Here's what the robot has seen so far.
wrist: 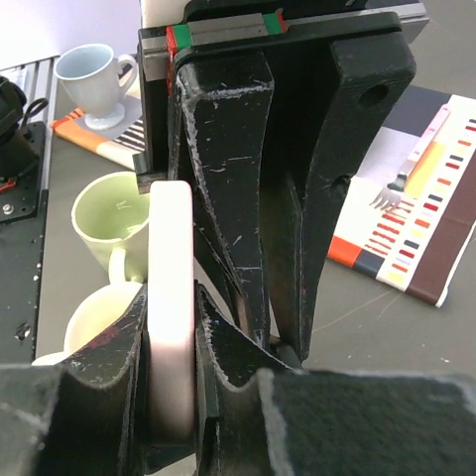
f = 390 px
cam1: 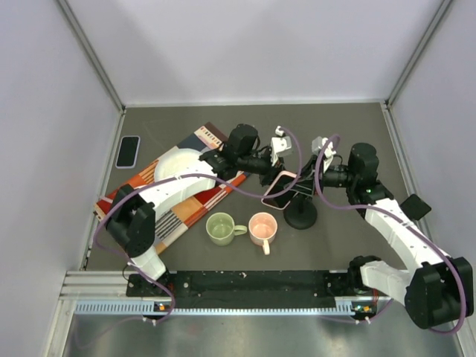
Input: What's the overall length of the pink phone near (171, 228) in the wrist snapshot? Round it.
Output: 7 centimetres
